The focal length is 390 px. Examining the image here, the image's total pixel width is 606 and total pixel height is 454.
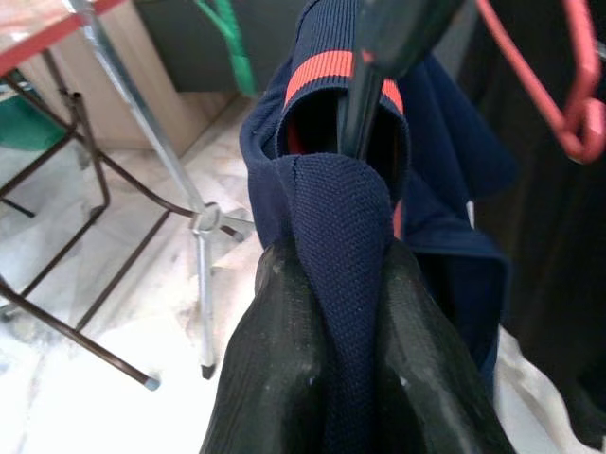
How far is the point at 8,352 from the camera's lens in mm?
998

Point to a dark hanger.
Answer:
(359, 105)

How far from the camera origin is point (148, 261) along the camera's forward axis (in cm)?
110.0

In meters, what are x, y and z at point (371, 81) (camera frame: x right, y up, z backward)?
(0.011, 0.023, -0.061)

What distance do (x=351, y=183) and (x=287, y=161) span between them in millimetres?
16

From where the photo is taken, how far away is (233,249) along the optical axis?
1.06 m

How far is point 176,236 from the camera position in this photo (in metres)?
1.15

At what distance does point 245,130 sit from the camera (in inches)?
5.41

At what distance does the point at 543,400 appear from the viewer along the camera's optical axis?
0.67 meters

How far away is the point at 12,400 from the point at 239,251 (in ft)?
2.10

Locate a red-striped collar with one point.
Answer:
(327, 75)

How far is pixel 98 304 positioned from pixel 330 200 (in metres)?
0.97

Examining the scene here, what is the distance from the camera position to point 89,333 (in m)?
0.98

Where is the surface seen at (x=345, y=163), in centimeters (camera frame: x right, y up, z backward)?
(0.7, 1.1, -6.8)

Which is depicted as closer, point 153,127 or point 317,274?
point 317,274

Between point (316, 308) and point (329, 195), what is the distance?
2.0 centimetres

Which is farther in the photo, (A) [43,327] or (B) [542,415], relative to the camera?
(A) [43,327]

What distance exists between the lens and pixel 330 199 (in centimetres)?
6.7
